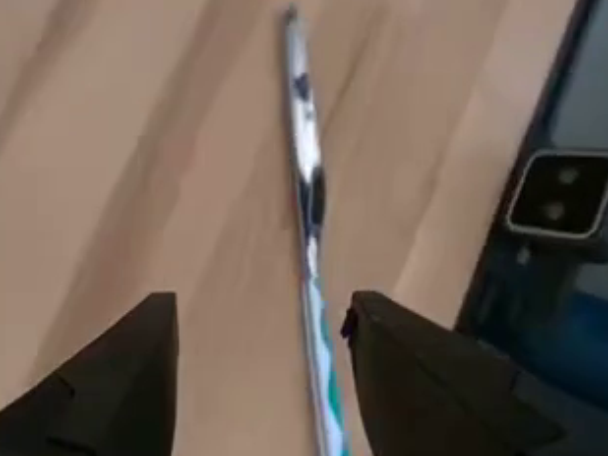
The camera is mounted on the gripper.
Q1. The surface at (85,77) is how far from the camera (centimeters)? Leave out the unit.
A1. 21.5

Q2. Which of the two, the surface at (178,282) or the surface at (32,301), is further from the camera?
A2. surface at (178,282)

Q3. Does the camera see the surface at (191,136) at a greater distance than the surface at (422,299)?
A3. no

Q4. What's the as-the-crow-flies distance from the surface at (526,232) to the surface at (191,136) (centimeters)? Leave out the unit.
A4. 16.8

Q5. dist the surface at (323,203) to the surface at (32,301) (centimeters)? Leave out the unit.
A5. 12.7

